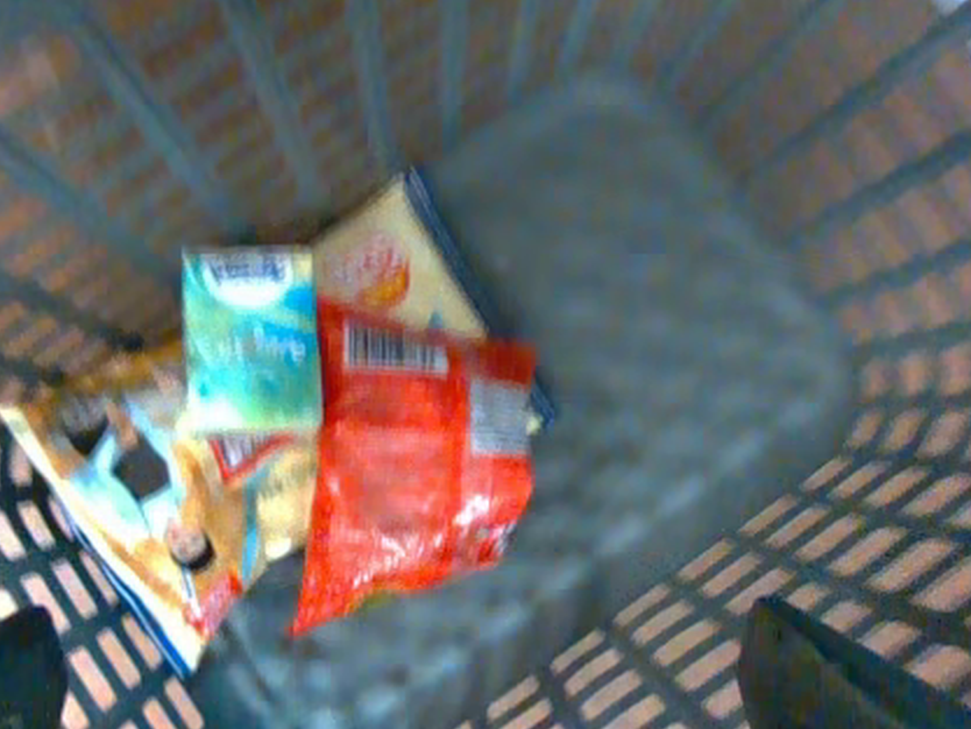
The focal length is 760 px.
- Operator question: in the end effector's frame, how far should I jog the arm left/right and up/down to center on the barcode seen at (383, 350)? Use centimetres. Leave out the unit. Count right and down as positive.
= -1.0, 5.5
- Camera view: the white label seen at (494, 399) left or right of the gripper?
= right
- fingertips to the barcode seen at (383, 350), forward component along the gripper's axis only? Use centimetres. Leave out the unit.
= 21.4
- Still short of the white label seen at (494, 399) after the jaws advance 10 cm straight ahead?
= yep
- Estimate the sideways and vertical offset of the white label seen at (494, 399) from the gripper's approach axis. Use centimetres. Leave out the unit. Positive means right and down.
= 3.7, 7.9
